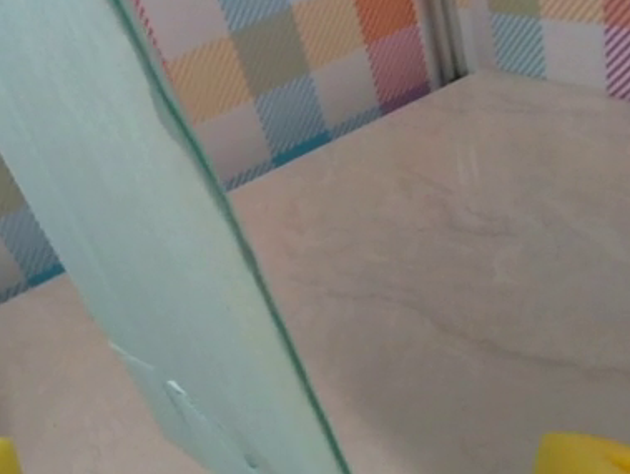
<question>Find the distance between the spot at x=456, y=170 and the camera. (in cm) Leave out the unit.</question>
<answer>68.6</answer>
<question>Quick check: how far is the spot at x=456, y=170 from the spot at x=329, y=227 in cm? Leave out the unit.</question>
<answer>14.5</answer>
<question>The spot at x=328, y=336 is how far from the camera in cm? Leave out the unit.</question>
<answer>52.3</answer>
